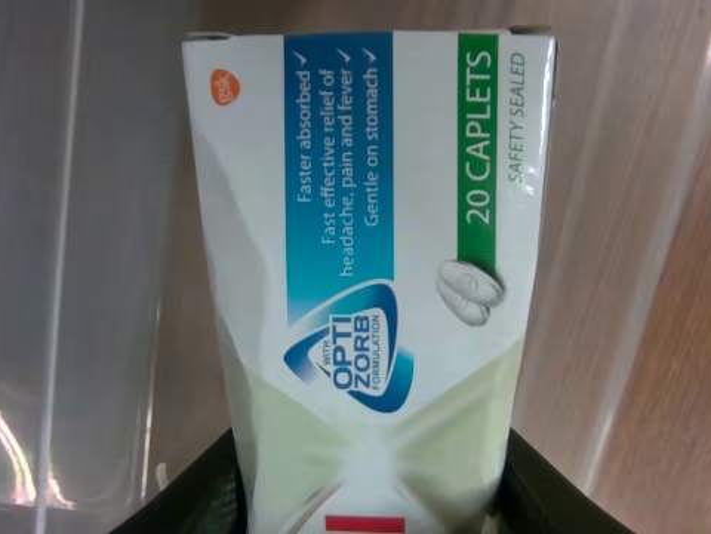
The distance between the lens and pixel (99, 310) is 7.6 inches.
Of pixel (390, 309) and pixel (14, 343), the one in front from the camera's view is pixel (390, 309).
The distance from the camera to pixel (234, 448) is 3.0 inches.
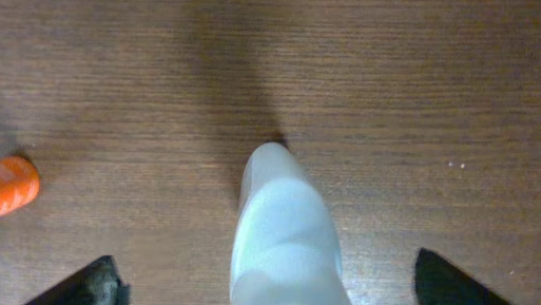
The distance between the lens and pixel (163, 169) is 7.3 inches.
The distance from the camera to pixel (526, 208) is 7.8 inches.
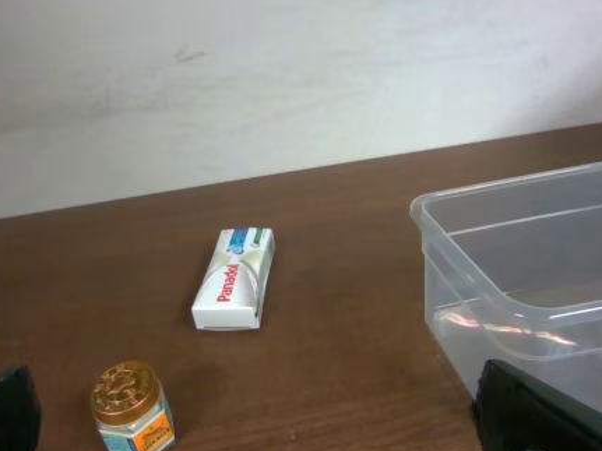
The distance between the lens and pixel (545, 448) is 3.0 inches.
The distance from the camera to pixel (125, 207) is 22.9 inches.
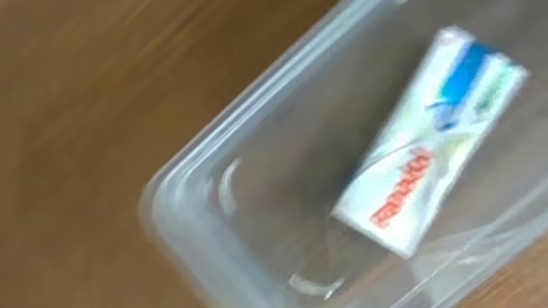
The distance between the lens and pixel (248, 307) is 14.4 inches.
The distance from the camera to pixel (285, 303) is 14.4 inches.
